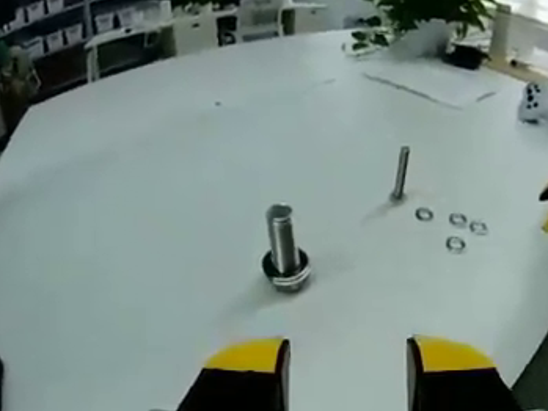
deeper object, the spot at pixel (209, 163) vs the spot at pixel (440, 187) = the spot at pixel (209, 163)
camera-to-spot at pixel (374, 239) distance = 11 inches
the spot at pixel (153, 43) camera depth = 157 inches
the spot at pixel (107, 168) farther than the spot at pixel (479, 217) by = 6 inches
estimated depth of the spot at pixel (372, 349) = 8 inches
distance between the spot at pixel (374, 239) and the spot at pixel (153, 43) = 185 inches
